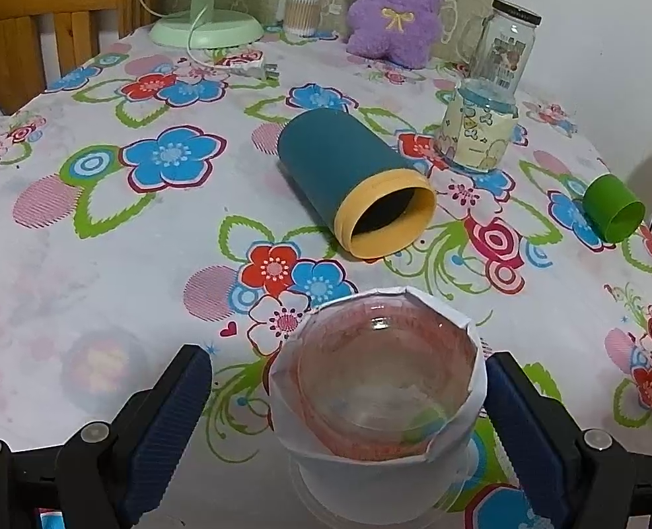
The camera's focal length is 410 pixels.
depth at the jar seen at (508,50): 18.1 inches
the small green cup seen at (614,208) z-depth: 11.6 inches
foreground pick, the wooden chair seen at (29,27) vs the spot at (631,405): The spot at (631,405)
the flowered tablecloth seen at (88,258) vs the spot at (67,331) closest: The spot at (67,331)
the spot at (524,4) behind the spot at (542,187) (depth): 6.2 inches
farther object (the spot at (58,46) | the spot at (642,54)): The spot at (58,46)
the spot at (452,22) depth from viewpoint: 22.2 inches
